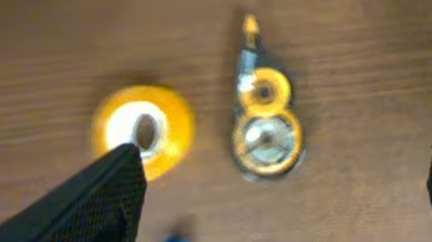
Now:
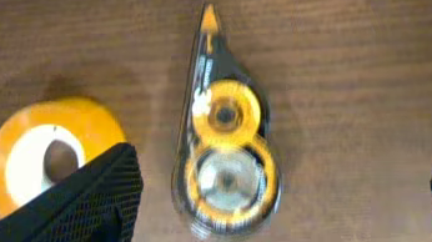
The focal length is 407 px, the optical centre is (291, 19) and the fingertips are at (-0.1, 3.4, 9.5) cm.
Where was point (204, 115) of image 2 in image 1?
[248, 92]
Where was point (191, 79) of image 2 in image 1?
[238, 67]
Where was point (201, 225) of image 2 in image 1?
[248, 173]
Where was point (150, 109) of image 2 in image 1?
[209, 91]
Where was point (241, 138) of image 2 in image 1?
[276, 109]
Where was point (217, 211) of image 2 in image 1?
[259, 162]
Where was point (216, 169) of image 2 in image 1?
[258, 131]
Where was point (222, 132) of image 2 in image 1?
[262, 104]
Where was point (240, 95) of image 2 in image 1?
[273, 78]
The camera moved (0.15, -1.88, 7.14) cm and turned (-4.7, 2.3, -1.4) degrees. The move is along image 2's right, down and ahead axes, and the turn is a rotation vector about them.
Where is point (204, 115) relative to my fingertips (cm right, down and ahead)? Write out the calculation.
Match in image 1: (248, 92)
Lens distortion: small
Corrected for the turn = (248, 92) rotated by (4.7, -2.3, 1.4) degrees = (231, 57)
Shift in y = 57 − 115 = -58 px
Pixels from centre = 57 − 19 = 38 px
Depth = (focal length × move down − pixels from centre × move ahead) / shift = (407 × (-1.88) − 38 × 7.14) / (-58) = (-765.16 − 271.32) / (-58) = -1036.48 / (-58) = 17.9 cm
Right of the camera = (x − centre x) × depth / focal length = (204 − 291) × 17.9 / 407 = -3.8 cm
Down from the camera = (y − centre y) × depth / focal length = (115 − 19) × 17.9 / 407 = 4.2 cm
Offset = (right, down, depth) − fingertips = (-3.8, 4.2, 17.9) − (-0.1, 3.4, 9.5) = (-3.7, 0.8, 8.4) cm
Would closing now pinch that exact spot? no
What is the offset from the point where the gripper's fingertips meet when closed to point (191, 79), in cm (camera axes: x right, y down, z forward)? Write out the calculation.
Match in image 1: (238, 67)
Lens distortion: small
Corrected for the turn = (238, 67) rotated by (4.7, -2.3, 1.4) degrees = (221, 32)
Shift in y = 32 − 79 = -47 px
Pixels from centre = 32 − 19 = 13 px
Depth = (focal length × move down − pixels from centre × move ahead) / shift = (407 × (-1.88) − 13 × 7.14) / (-47) = (-765.16 − 92.82) / (-47) = -857.98 / (-47) = 18.3 cm
Right of the camera = (x − centre x) × depth / focal length = (191 − 291) × 18.3 / 407 = -4.5 cm
Down from the camera = (y − centre y) × depth / focal length = (79 − 19) × 18.3 / 407 = 2.7 cm
Offset = (right, down, depth) − fingertips = (-4.5, 2.7, 18.3) − (-0.1, 3.4, 9.5) = (-4.4, -0.7, 8.8) cm
Would closing now pinch that exact spot? no
